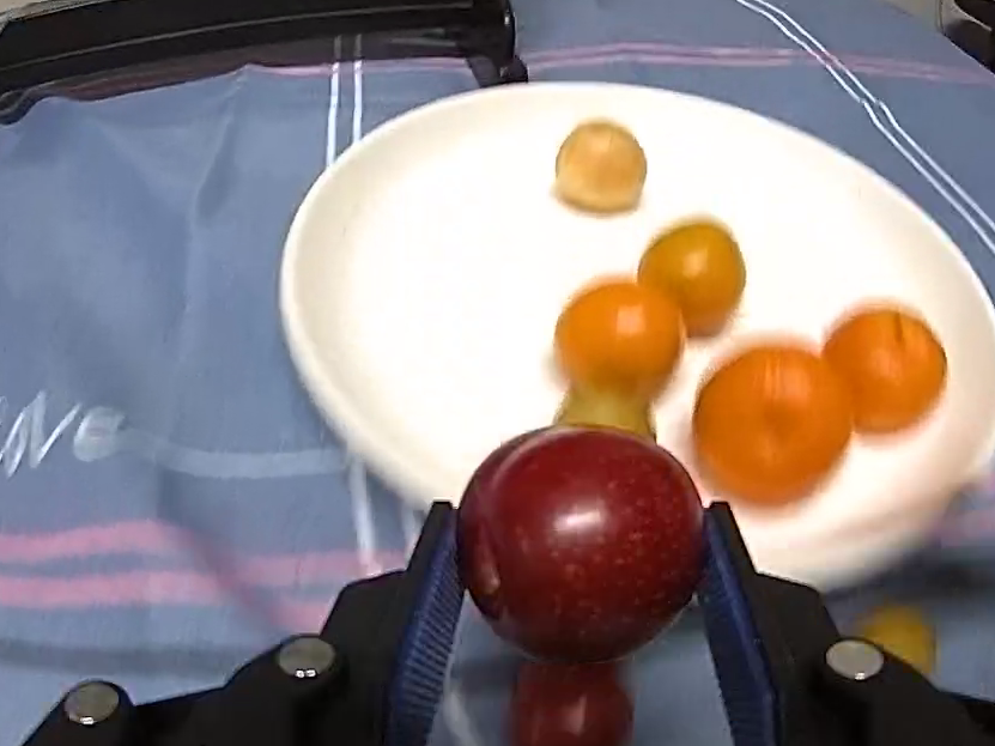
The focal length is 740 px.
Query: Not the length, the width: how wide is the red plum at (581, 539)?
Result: Roughly 3.5 cm
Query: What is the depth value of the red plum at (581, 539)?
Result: Roughly 9.5 cm
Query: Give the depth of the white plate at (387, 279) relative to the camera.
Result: Roughly 25.2 cm
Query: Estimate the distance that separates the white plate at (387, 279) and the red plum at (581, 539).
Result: Roughly 17.7 cm
